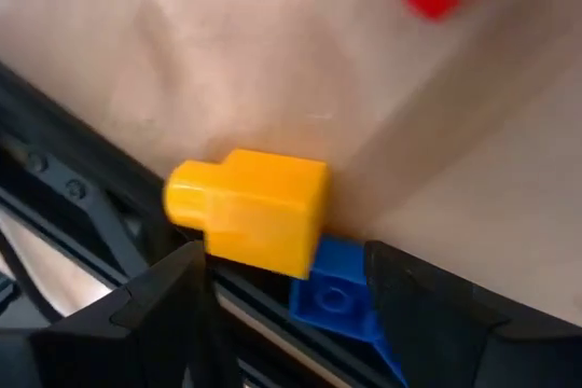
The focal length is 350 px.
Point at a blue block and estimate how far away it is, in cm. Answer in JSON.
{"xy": [338, 291], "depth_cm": 13.4}
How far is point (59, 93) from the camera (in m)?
0.159
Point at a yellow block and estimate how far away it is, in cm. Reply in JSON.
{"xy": [251, 210], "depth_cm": 11.3}
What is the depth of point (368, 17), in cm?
10.1
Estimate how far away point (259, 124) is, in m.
0.132
